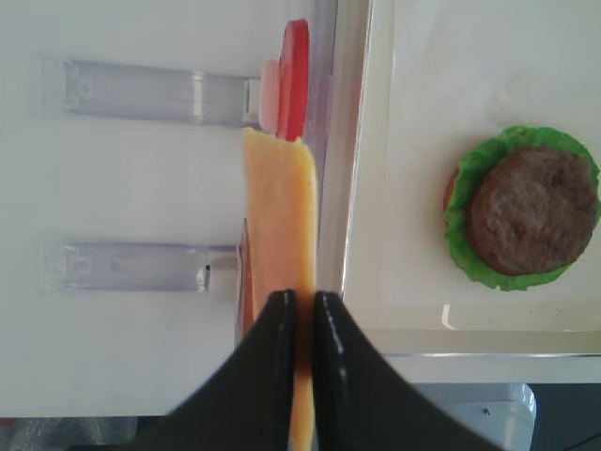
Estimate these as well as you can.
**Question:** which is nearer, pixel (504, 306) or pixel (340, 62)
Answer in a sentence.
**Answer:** Of pixel (504, 306) and pixel (340, 62), the one in front from the camera's view is pixel (340, 62).

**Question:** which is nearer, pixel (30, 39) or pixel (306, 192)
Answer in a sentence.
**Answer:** Of pixel (30, 39) and pixel (306, 192), the one in front from the camera's view is pixel (306, 192).

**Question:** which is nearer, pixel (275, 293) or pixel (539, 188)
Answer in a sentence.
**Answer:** Of pixel (275, 293) and pixel (539, 188), the one in front from the camera's view is pixel (275, 293).

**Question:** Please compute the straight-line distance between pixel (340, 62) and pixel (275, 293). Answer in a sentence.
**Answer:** Between pixel (340, 62) and pixel (275, 293), the distance is 23.4 centimetres.

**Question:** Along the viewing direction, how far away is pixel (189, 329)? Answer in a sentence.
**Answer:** The photo places pixel (189, 329) at a depth of 32.5 centimetres.

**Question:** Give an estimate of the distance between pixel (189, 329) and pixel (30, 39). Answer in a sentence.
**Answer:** The vector from pixel (189, 329) to pixel (30, 39) has a length of 21.1 centimetres.

